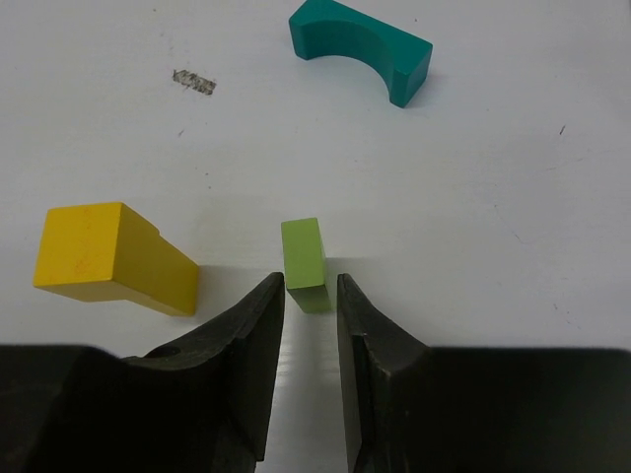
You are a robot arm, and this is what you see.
Question: If we want the teal arch and the yellow block at (102, 253) less likely to touch, which way should the teal arch be nudged sideways in the picture, left or right?
[A] left
[B] right
Answer: [B] right

Question: Viewed from the camera, which direction does the yellow block at (102, 253) move if it trades places with the teal arch: left or right?
[A] right
[B] left
Answer: [A] right

Question: Cutting a taut straight cable from the camera to each object, which object, the teal arch or the yellow block at (102, 253), gets the longer cable?
[A] the teal arch
[B] the yellow block
Answer: [A] the teal arch

Question: Stretching a string straight from the camera to each, which of the lime-green block at (306, 261) or the teal arch needs more string?
[A] the lime-green block
[B] the teal arch
Answer: [B] the teal arch

